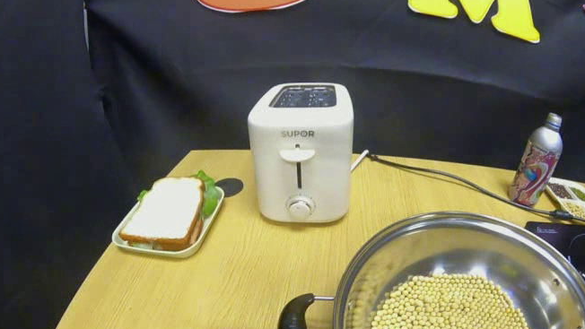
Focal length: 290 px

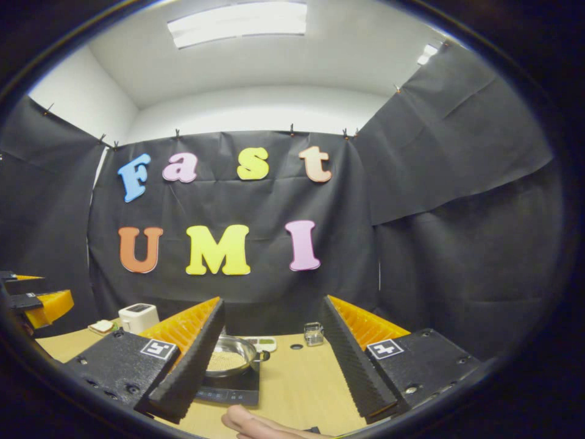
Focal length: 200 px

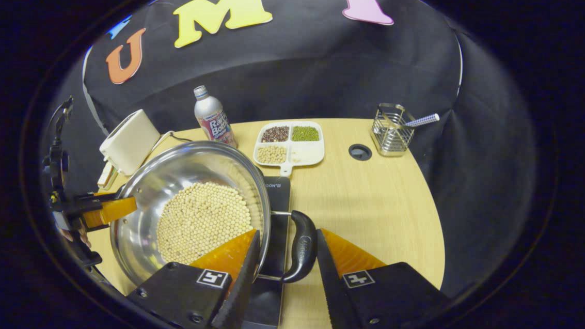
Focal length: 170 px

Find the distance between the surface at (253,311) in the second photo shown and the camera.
35.9 in
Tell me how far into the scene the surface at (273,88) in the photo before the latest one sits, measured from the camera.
82.3 in
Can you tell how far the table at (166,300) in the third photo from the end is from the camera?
9.8 in
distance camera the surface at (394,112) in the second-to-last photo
32.3 in
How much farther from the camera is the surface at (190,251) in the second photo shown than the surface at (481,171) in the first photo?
19.4 in
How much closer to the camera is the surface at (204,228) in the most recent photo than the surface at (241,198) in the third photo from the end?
8.9 in
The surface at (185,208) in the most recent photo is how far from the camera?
8.1 in
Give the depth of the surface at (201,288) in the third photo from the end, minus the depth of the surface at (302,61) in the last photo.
-5.6 in
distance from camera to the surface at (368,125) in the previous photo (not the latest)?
43.8 in
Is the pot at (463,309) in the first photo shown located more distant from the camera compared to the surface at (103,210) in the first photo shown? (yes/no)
no
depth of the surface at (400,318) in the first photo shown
8.3 in
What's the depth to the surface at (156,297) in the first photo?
9.9 in
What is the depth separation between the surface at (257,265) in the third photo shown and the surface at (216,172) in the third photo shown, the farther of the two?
4.9 in
